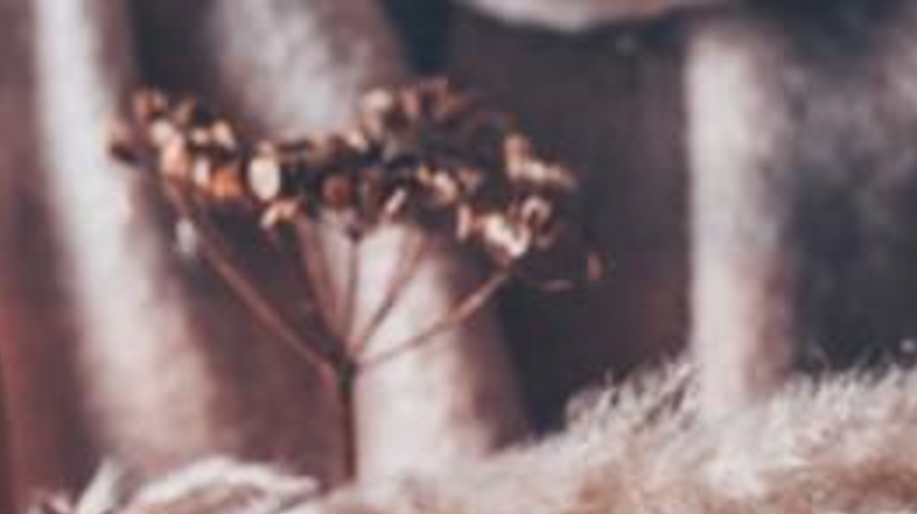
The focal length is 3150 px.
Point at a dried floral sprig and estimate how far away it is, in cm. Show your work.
Location: (355, 197)
Edges: (113, 155), (596, 263)
Apparent span = √((596 - 113)² + (263 - 155)²) = 495 px
Physical span ≈ 12.7 cm
Distance from the camera = focal length × physical span / apparent span = 3150 × 12.7 / 495 = 80.8 cm
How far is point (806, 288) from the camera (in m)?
0.966
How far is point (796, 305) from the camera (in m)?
0.969
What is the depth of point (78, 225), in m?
1.030
